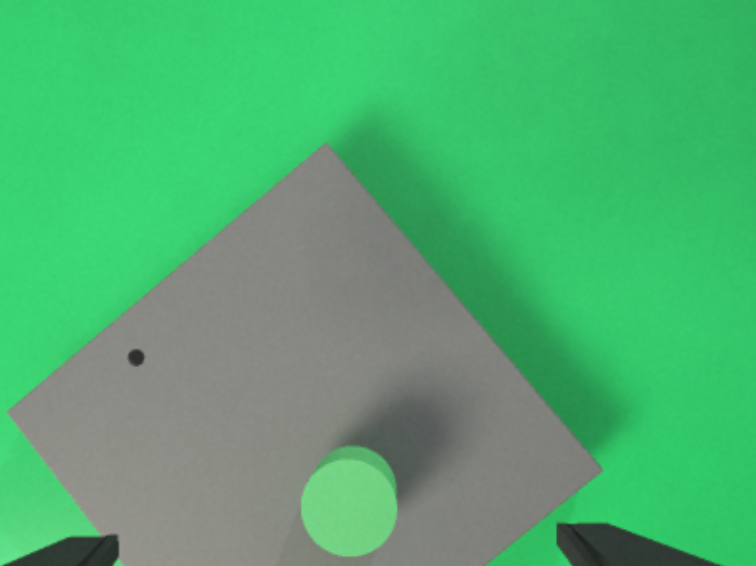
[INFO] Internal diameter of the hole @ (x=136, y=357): 0.5 cm
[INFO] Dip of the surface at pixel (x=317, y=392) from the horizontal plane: 0°
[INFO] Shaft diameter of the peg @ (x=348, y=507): 2.3 cm
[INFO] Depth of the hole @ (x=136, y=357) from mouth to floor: 0.4 cm
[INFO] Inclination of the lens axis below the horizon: 86°
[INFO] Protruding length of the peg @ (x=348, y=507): 2.0 cm
